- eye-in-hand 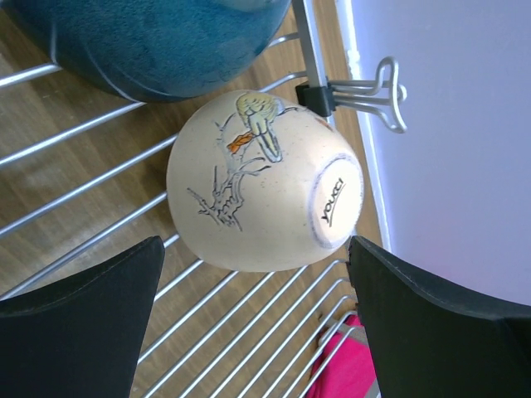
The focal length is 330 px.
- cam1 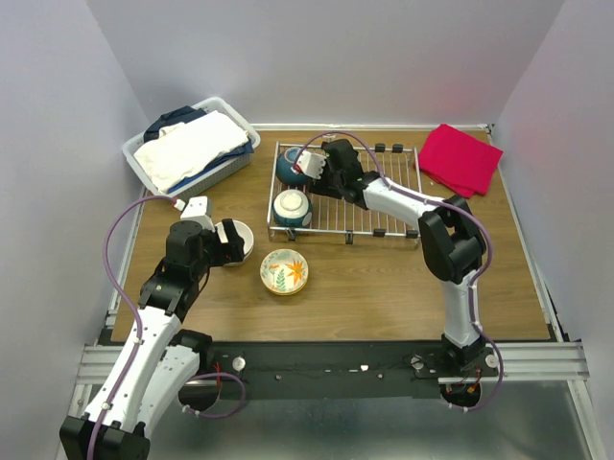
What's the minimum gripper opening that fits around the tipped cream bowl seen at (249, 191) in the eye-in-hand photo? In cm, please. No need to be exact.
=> 10 cm
